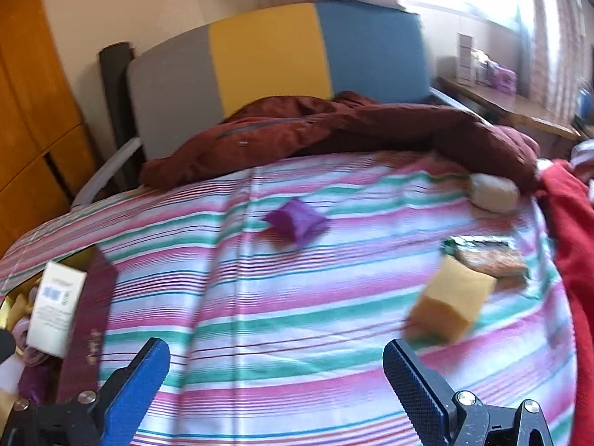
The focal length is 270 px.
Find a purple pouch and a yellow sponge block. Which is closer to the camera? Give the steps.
Purple pouch: pixel (296, 221), depth ≈ 27.7 cm
Yellow sponge block: pixel (450, 301), depth ≈ 17.5 cm
Depths: 17.5 < 27.7
Closer to the camera: yellow sponge block
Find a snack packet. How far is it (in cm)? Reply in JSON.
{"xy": [488, 256], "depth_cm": 21.4}
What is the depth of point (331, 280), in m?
0.251
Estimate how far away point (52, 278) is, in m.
0.214
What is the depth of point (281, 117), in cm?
48.2
